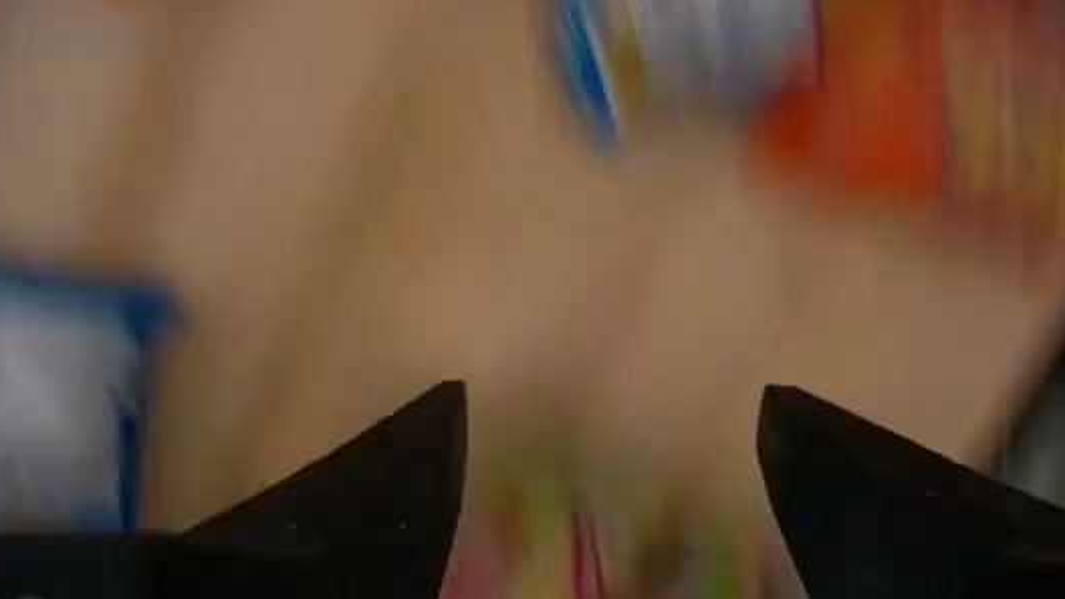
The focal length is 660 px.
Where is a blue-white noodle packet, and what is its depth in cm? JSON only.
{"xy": [33, 337], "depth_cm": 23.3}
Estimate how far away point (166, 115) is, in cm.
25.1
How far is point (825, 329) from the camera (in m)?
0.313
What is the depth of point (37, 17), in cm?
23.8
